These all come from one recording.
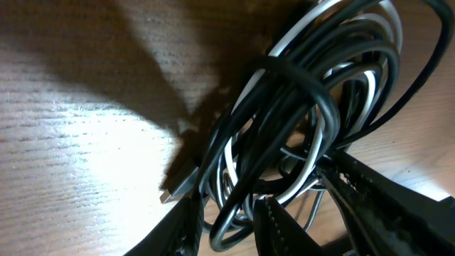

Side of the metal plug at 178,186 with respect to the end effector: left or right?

Hmm, left.

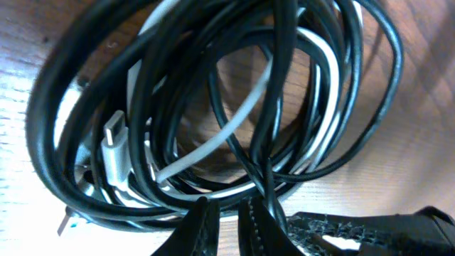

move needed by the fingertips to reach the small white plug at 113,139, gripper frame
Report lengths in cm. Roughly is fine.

Travel 4 cm left, 4 cm up and 0 cm back.

